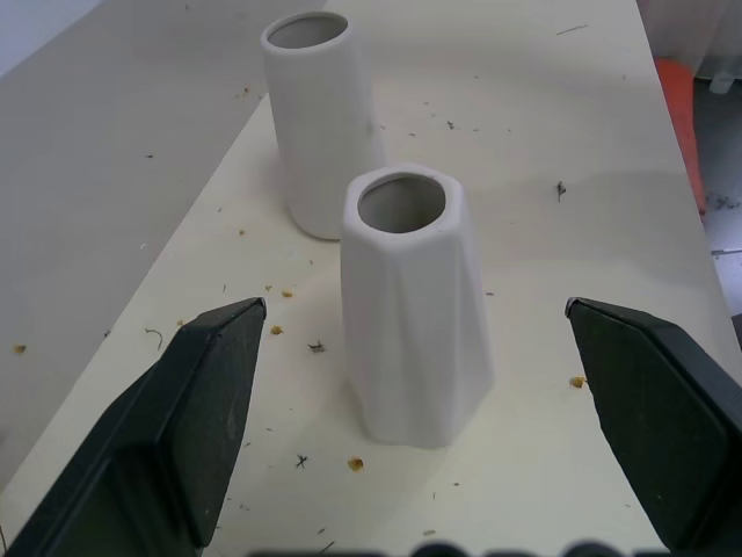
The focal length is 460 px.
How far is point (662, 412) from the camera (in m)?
0.072
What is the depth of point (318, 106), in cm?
26.6
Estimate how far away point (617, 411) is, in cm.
8.5
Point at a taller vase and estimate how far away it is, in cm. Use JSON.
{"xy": [328, 136], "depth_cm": 28.1}
